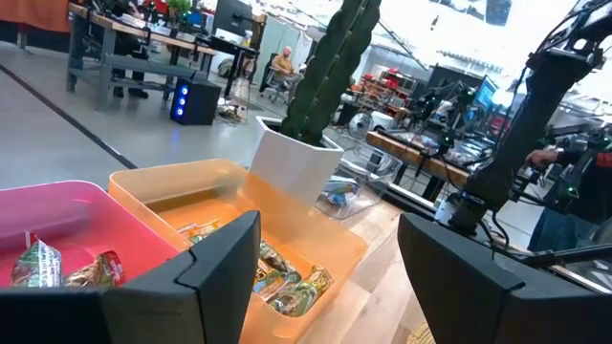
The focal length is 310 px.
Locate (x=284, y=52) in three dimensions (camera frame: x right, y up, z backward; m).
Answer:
(-0.359, 1.836, -4.615)

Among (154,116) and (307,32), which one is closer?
(154,116)

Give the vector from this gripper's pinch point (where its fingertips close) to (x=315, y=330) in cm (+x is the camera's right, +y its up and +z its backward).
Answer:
(-0.3, -14.2, -21.0)

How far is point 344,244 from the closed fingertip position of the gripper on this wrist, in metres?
0.301

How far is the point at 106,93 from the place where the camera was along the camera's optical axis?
289.2 centimetres

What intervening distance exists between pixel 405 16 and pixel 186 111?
10.943ft

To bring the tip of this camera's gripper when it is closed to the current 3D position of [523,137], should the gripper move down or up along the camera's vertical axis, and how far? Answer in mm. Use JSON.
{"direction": "up", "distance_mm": 90}

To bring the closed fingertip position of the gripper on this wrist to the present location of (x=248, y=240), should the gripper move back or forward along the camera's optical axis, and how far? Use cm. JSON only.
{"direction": "back", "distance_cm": 2.2}

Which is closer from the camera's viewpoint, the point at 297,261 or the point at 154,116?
the point at 297,261

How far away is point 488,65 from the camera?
13.821 feet

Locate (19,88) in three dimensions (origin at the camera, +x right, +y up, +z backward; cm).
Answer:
(-258.1, 77.4, -273.9)

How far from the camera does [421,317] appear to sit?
15.66 inches

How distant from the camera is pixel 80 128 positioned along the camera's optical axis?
242.5 centimetres

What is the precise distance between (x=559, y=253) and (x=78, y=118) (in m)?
3.180

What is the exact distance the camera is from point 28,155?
1854 mm

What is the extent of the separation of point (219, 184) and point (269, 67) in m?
4.521

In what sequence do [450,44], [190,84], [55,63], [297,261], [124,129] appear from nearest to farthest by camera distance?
[297,261], [124,129], [190,84], [55,63], [450,44]

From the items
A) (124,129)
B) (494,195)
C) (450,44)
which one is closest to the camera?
(494,195)

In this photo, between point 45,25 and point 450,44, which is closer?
point 45,25

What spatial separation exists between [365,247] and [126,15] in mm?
3252

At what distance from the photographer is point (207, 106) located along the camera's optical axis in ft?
11.444

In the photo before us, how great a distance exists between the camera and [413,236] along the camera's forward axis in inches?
3.71

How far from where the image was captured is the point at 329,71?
41.4cm

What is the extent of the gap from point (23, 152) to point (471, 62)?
192.93 inches

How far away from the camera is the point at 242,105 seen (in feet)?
13.971

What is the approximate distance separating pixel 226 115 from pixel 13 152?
7.955 feet

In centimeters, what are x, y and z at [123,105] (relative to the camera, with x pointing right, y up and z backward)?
(-193.2, 72.6, -321.3)
